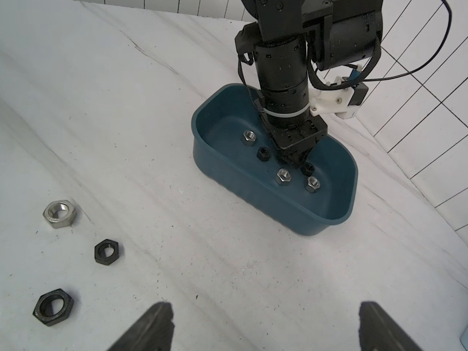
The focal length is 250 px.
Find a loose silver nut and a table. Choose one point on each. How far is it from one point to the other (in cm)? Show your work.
Loose silver nut: pixel (59, 213), depth ≈ 26.2 cm
Table: pixel (190, 259), depth ≈ 28.4 cm
Difference across the image ≈ 14.2 cm
Depth difference = 28.4 − 26.2 = 2.2 cm
Straight-line distance = √(difference across the image² + depth difference²) = √(14.2² + 2.2²) = 14.4 cm
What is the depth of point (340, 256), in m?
0.364
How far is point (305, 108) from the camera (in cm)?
30.2
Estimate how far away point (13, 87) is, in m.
0.326
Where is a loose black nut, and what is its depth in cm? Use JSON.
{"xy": [107, 252], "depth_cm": 25.9}
